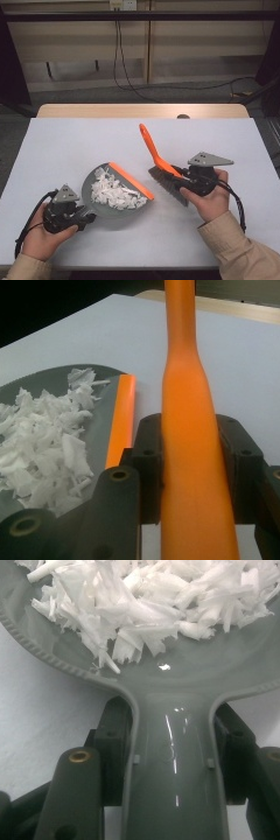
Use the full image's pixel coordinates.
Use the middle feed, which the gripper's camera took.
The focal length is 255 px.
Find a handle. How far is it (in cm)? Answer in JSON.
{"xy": [192, 425], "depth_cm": 9.6}
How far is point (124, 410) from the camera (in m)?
0.24
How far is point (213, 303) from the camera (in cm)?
48.1
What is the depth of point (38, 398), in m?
0.25
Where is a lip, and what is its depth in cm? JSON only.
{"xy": [123, 420], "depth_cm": 22.6}
